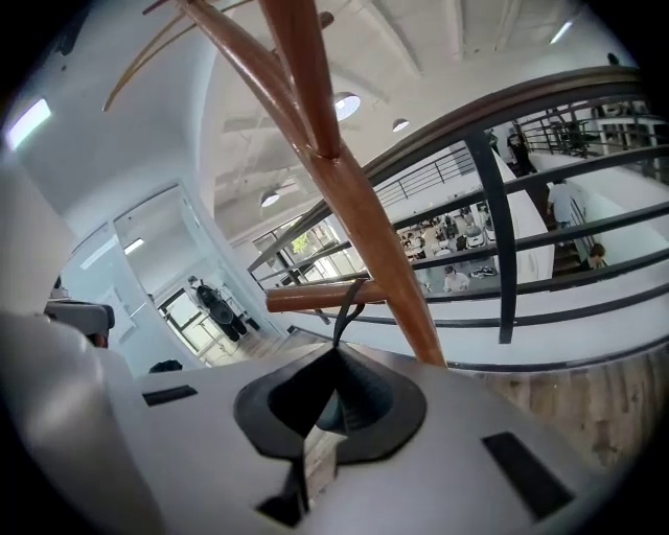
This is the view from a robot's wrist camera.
From the camera, how far is the spot seen at (360, 208) (m)? Just the number. 0.09
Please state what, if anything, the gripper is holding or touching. The gripper appears to be holding a dark item with a thin loop, which extends towards a short peg on a brown wooden stand.
Depth estimate for the surface at (360, 321), please. Answer in m. Just the number. 1.19
Pick the farther one: the surface at (365, 130) or the surface at (455, 172). surface at (365, 130)
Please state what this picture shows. The picture shows a wide-angle view from a gripper facing a glossy brown wooden stand with branching pegs, beside a dark railing on an upper floor.
How far apart are the spot seen at (360, 208) and the surface at (432, 175) in real space, point to point (m)? Just the number. 5.68
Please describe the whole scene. A glossy brown wooden stand with branching pegs rises in front of a pale gripper, and a dark loop extends towards one of its lower pegs. Behind it, a dark railing overlooks a lower area where several people are visible, with a staircase to the right. A glass door or partition stands to the left, and lights are mounted on the white ceiling.
